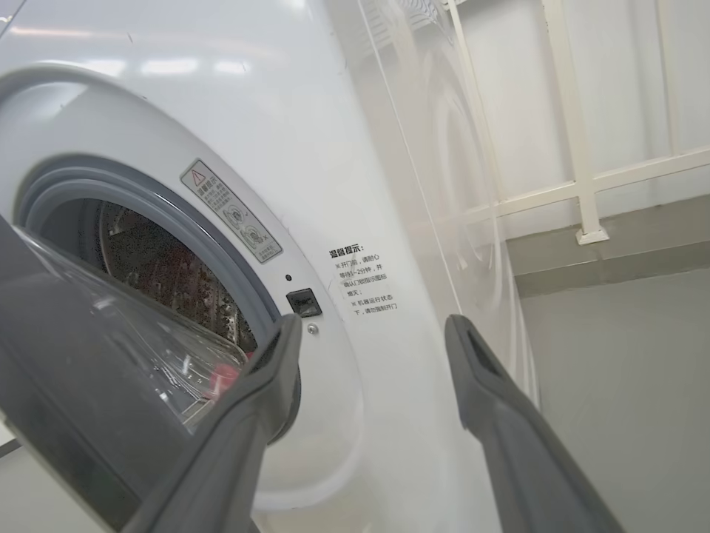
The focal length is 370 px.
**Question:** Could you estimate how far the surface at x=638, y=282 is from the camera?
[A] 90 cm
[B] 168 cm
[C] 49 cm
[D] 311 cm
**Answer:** [A] 90 cm

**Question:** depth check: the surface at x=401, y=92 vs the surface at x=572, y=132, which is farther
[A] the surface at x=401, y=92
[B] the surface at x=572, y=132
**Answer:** [B] the surface at x=572, y=132

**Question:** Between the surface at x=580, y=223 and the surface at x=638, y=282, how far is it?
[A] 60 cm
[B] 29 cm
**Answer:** [B] 29 cm

